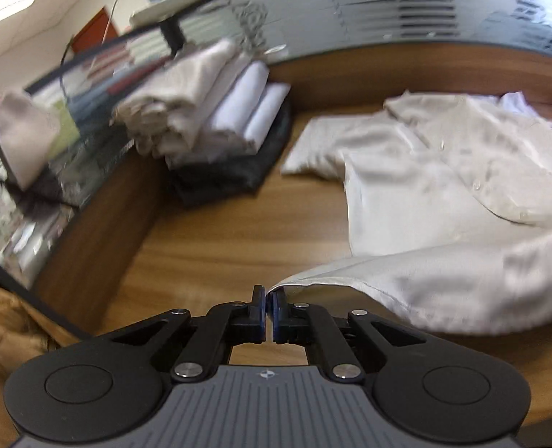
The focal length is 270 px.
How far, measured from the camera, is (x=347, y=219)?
331mm

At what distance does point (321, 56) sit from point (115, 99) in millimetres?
407

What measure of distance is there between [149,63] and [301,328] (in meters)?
0.575

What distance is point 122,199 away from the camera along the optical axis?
1.353 ft

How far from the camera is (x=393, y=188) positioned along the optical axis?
0.327 meters

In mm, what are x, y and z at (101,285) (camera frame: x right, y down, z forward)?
(-283, 98, 362)

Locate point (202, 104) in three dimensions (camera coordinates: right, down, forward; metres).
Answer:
(-0.109, -0.180, 0.367)

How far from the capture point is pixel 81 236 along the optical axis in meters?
0.335

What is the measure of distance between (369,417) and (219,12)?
651mm

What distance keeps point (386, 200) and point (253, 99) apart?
28.7 centimetres

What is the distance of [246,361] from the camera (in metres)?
0.248

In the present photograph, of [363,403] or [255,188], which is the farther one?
[255,188]

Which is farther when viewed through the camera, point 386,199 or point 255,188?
point 255,188

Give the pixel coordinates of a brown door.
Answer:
[94,26]

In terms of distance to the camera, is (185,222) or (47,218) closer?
(47,218)

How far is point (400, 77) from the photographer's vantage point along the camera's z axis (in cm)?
45.8

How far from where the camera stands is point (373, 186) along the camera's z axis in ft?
1.117

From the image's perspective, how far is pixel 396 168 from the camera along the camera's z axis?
34.2 cm
